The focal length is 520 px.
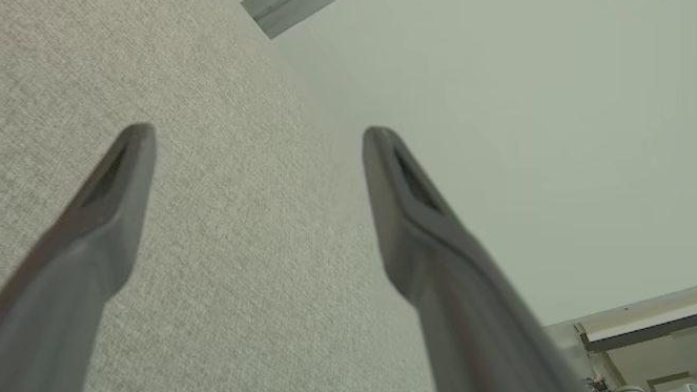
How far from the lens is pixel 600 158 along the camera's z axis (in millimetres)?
977

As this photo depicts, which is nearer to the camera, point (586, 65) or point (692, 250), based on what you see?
point (586, 65)

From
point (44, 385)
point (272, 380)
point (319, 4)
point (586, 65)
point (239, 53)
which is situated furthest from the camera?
point (586, 65)

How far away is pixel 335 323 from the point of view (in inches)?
13.10

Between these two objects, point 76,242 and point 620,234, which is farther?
point 620,234

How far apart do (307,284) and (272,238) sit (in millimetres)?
37

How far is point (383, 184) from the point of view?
0.312ft

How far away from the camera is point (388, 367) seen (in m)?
0.374

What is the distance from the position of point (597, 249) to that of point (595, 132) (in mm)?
318

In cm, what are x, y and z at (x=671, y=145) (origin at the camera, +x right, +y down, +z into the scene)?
(52.9, -9.0, 96.4)

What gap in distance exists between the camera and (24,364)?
0.191 ft

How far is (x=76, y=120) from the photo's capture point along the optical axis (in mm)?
199

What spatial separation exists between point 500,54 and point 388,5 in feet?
0.626

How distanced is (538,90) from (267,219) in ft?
2.242

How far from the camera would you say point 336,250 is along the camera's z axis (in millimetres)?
370

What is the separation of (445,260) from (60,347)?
5.4 centimetres

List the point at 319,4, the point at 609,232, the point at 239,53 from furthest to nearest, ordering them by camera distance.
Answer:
the point at 609,232 → the point at 319,4 → the point at 239,53

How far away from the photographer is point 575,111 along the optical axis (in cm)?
90.2

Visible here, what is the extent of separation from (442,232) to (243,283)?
195mm

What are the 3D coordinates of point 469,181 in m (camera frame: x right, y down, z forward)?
(0.215, -0.031, 1.010)

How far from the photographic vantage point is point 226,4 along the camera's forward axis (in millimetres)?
384

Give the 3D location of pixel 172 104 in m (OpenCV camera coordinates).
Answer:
(-0.093, -0.048, 0.261)

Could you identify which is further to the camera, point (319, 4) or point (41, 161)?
point (319, 4)
